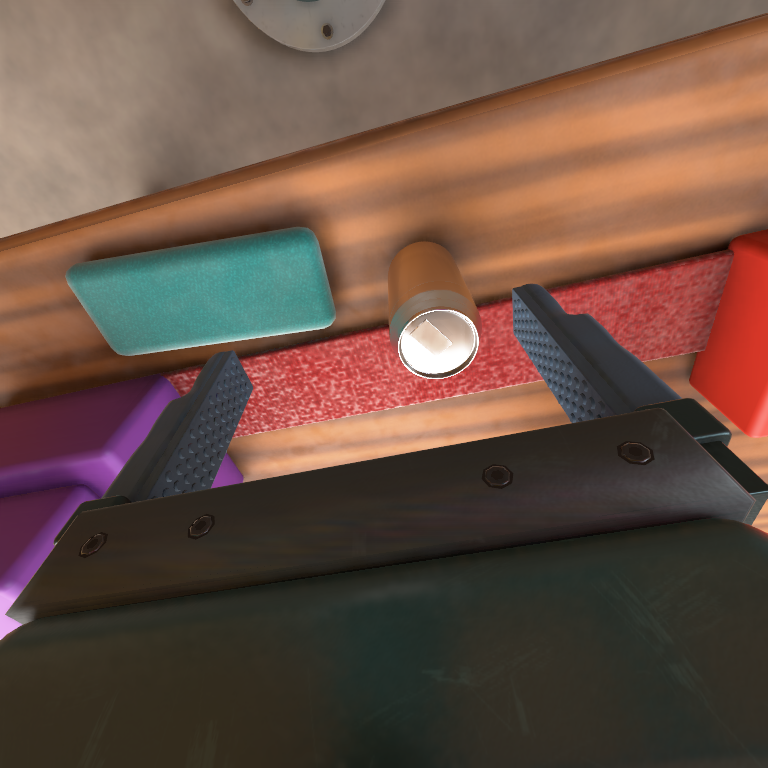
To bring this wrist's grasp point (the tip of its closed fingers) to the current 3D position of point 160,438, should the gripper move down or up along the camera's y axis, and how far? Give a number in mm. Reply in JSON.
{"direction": "down", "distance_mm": 33}

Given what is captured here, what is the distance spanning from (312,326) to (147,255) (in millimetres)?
143

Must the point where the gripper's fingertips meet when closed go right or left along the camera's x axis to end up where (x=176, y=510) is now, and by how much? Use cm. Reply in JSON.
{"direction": "left", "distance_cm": 3.4}

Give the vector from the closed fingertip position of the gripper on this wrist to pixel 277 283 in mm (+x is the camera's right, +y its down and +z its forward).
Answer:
(-84, -66, 160)

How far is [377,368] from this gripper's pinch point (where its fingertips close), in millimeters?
227

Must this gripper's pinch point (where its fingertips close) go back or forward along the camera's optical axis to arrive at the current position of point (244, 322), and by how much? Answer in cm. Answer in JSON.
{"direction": "forward", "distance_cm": 18.1}

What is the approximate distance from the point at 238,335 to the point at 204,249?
3.02 inches

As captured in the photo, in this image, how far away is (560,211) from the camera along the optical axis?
0.305 m

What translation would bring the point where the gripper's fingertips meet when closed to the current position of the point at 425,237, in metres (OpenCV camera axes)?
(0.039, -0.107, 0.165)

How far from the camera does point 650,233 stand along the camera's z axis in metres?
0.315

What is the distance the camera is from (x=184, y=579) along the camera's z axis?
57 mm

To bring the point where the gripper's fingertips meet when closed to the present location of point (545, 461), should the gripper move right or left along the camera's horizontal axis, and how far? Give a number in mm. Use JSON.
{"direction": "right", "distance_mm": 30}

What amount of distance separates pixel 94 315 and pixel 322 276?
205 millimetres

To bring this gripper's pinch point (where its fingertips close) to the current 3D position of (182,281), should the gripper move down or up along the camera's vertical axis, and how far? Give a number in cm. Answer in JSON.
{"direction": "up", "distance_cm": 6.8}

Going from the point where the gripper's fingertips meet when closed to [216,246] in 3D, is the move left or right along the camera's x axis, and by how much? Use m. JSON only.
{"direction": "left", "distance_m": 0.129}

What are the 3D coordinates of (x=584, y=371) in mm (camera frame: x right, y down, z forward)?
(50, -3, 94)

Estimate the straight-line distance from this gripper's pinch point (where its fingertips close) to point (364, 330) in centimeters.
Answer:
20.9

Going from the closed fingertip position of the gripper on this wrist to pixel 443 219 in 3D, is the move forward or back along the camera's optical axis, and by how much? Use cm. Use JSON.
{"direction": "forward", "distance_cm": 15.7}

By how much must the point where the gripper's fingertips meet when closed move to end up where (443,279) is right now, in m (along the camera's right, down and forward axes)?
(0.042, -0.049, 0.088)

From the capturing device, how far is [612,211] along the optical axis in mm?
305
